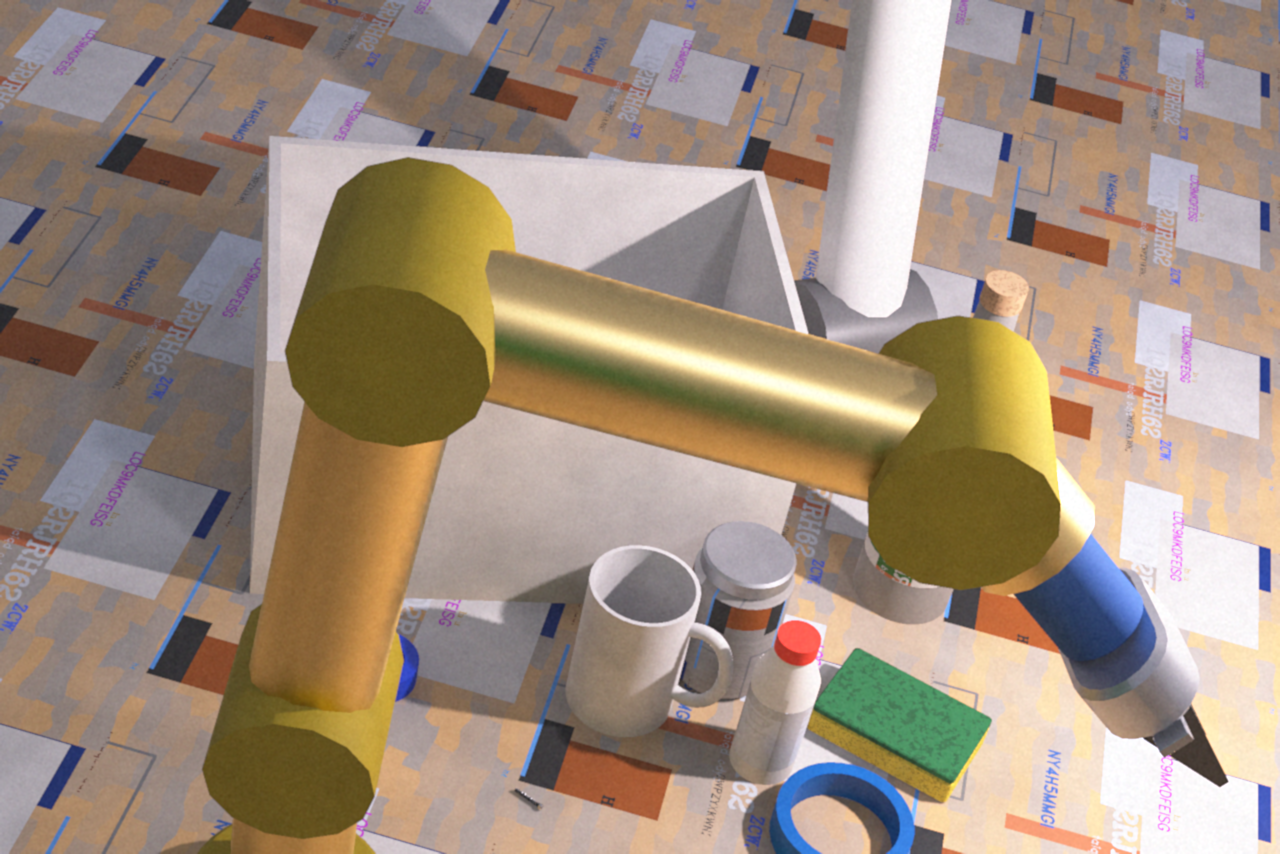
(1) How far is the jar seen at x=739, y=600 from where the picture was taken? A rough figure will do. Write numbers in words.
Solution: five feet
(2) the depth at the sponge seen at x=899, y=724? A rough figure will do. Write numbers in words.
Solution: five feet
